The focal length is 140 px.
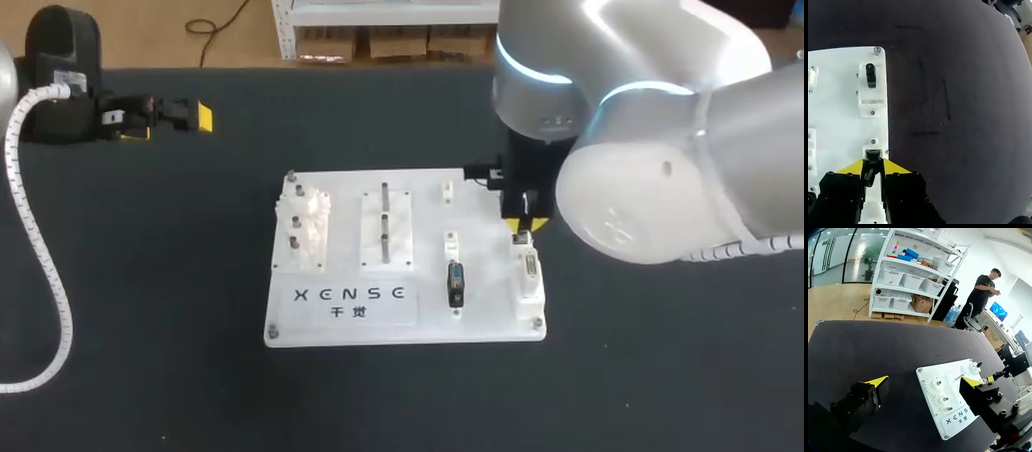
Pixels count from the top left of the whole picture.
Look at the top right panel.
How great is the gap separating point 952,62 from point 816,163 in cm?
23.3

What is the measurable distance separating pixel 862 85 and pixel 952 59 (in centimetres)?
14.3

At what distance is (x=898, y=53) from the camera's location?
17.7 centimetres

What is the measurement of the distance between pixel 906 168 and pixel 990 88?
18.9 centimetres

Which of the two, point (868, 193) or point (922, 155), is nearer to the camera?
point (868, 193)

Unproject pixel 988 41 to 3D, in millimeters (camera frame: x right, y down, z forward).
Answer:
(163, -147, 251)

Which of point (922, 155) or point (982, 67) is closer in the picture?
point (922, 155)

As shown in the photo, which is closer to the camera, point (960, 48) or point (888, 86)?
point (888, 86)

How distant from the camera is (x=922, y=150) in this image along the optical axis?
6.73 inches

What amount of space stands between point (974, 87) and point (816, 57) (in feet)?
0.769

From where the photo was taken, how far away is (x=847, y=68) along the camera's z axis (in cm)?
14.6

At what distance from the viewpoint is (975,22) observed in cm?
24.9

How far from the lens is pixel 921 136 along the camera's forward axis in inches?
6.79

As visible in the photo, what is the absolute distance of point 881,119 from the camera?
152 mm

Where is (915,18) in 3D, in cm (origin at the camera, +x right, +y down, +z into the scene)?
(0.4, -15.5, 19.7)

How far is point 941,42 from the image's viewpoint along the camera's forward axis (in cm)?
20.4

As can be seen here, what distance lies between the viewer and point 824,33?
0.146m
